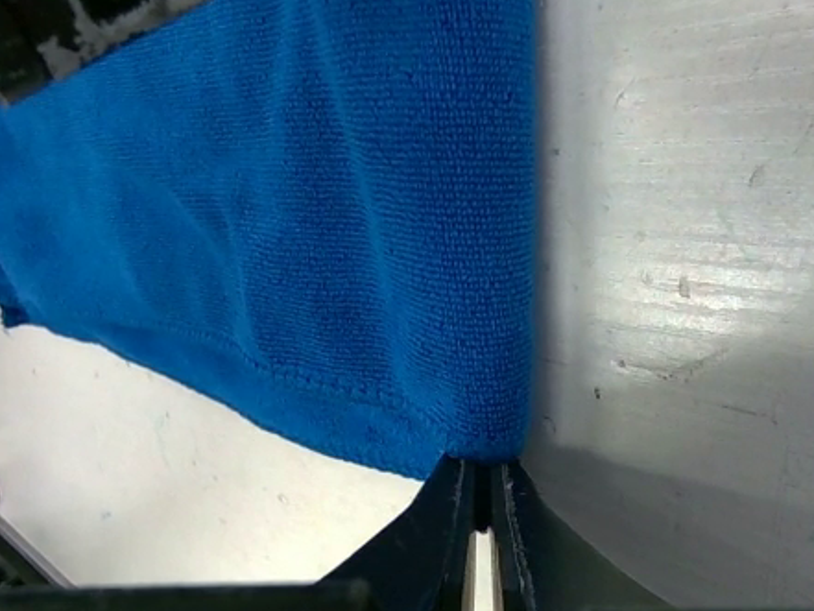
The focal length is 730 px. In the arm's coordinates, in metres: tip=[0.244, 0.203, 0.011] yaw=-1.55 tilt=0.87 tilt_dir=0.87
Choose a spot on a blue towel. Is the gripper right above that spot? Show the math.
Blue towel: pixel (274, 202)
Spot straight below the gripper: (500, 458)
Gap right in the picture ≈ -0.054 m
Gap up in the picture ≈ 0.050 m
Picture right, in the arm's axes = (cos(yaw), sin(yaw)) = (cos(-1.55), sin(-1.55)) = (0.021, -1.000)
Picture up, in the arm's axes = (-sin(yaw), cos(yaw)) = (1.000, 0.021)
Move = gap right · picture right + gap up · picture up = -0.054 · (0.021, -1.000) + 0.050 · (1.000, 0.021) = (0.049, 0.055) m
Target = tip + move = (0.244, 0.203) + (0.049, 0.055) = (0.293, 0.258) m
Length of the move = √(0.049² + 0.055²) = 0.074 m
Lined up (within 0.02 m)? 0.074 ≥ 0.02, so no
